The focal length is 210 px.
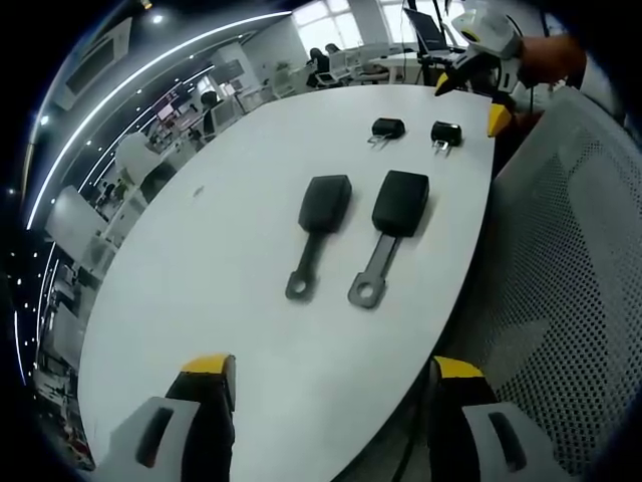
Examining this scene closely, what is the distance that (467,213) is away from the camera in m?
0.202

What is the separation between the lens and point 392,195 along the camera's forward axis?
0.692 feet

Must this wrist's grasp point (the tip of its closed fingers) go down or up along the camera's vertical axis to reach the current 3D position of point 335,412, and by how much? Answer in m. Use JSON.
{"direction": "down", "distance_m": 0.068}

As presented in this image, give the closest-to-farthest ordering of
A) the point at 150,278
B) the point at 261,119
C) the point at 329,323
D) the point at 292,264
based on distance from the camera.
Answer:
the point at 329,323, the point at 292,264, the point at 150,278, the point at 261,119

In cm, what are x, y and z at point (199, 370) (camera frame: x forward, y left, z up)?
(7.8, 6.2, -5.4)

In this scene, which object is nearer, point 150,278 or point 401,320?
point 401,320

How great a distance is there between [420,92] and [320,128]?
34.8 cm

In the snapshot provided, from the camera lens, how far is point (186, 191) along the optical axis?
0.491 metres

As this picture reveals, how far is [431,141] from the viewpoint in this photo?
293 mm

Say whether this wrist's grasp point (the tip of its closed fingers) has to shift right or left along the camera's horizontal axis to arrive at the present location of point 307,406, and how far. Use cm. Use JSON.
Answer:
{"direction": "left", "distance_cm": 2.2}

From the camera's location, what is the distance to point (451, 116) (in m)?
0.331

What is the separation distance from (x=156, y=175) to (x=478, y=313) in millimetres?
2144

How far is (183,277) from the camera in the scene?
0.284 metres

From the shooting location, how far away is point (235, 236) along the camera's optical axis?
29.4 centimetres

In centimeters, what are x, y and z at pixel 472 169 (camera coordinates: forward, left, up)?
(23.6, -20.3, 12.3)

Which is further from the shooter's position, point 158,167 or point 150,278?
point 158,167

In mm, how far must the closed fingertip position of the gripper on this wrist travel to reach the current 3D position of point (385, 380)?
64

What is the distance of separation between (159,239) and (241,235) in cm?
29.0

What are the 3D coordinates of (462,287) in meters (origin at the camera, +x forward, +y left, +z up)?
(0.167, -0.122, -0.029)

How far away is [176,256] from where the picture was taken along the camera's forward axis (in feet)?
1.058

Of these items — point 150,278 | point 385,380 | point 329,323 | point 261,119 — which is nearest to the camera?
point 385,380

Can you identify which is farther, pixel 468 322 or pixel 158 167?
pixel 158 167

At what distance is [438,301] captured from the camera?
0.166 m

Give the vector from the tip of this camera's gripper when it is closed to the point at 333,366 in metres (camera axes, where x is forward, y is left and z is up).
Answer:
(0.048, 0.000, -0.034)

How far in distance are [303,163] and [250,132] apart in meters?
0.411

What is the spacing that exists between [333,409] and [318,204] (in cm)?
20.7

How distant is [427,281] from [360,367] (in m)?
0.096
